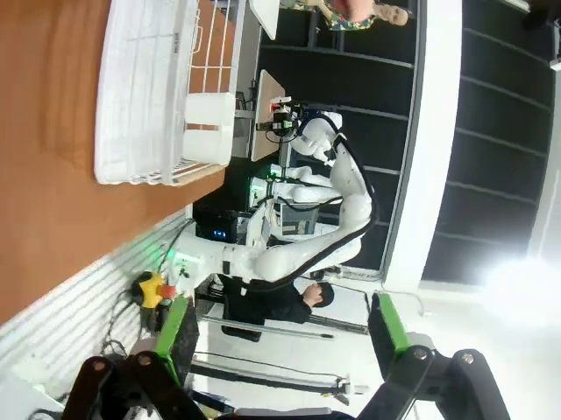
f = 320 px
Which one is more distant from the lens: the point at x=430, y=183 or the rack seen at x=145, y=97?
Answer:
The point at x=430, y=183 is further away.
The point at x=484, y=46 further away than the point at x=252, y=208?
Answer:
yes
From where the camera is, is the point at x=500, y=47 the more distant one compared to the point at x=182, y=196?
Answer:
yes
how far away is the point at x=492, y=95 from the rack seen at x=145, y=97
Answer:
Roughly 5.14 metres.
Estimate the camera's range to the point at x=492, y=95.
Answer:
3.90 metres or so.
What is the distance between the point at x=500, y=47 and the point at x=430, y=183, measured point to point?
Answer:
About 2.63 metres, straight-line.
